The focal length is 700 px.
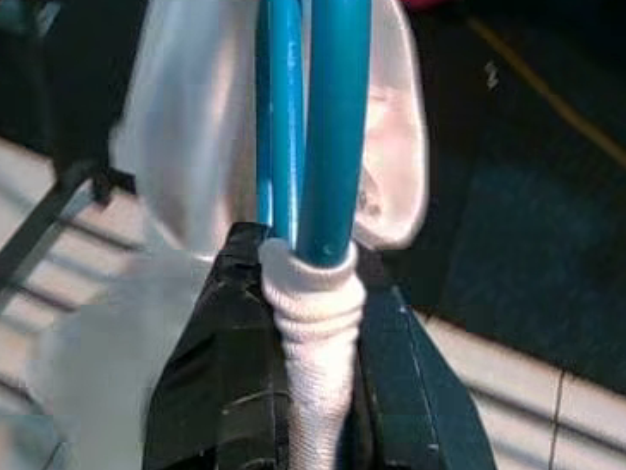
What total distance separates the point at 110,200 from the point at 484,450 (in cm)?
91.3

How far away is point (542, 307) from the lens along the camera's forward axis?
35.17 inches

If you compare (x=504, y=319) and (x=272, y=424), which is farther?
(x=504, y=319)

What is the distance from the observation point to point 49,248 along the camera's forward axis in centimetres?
86.0

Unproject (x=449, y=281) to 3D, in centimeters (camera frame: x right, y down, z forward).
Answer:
(16.5, 5.4, 89.8)

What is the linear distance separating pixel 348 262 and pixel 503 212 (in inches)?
36.64

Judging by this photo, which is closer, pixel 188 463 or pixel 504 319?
pixel 188 463

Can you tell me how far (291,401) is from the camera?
7.2 centimetres

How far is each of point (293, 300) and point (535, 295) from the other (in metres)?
0.87

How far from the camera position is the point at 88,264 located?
0.86m

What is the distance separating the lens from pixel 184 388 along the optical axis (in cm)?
7.1

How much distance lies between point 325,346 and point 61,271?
2.752 feet

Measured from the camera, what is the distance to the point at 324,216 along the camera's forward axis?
0.07 m

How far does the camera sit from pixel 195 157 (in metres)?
0.14

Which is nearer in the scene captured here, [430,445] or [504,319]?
[430,445]

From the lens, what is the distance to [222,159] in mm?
139

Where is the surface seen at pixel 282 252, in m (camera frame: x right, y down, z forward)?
(-0.003, 0.002, 0.078)

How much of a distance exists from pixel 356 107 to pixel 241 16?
0.07 metres

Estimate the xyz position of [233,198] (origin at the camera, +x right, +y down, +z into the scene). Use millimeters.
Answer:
(-16, -7, 138)

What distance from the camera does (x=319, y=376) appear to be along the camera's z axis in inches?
2.89

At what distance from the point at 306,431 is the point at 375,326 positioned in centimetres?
1.3
